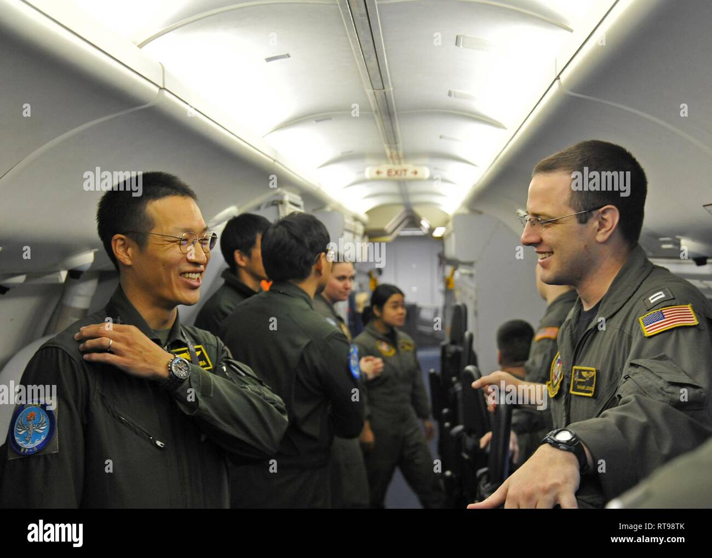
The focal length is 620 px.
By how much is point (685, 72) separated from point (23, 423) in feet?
6.51

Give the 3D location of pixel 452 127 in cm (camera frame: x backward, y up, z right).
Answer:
(-415, 102, 65)

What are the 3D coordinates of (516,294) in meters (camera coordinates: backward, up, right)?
(-6.46, -0.16, 1.68)

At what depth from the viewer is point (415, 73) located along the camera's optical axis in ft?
10.4

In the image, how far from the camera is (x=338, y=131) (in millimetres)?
4094

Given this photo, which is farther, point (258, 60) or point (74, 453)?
point (258, 60)

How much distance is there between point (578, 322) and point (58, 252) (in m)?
2.31

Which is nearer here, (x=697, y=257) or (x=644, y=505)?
(x=644, y=505)

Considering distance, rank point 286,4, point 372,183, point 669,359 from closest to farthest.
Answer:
point 669,359 → point 286,4 → point 372,183

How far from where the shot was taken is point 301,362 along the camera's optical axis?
246cm

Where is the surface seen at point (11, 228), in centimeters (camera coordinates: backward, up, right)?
(-238, 19, -133)

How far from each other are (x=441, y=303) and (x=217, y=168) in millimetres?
16796

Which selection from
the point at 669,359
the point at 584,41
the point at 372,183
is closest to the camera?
the point at 669,359

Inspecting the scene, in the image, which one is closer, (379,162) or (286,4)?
(286,4)

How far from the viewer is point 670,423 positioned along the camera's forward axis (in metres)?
1.23

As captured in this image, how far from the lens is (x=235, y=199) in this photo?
391cm

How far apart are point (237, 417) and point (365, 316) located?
3880mm

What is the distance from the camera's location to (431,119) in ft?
13.1

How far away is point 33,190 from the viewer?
231 cm

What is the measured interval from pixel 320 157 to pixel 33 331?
240 cm

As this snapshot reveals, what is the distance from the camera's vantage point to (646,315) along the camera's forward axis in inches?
56.7

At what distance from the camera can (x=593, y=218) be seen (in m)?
1.61

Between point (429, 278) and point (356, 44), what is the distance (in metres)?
17.5
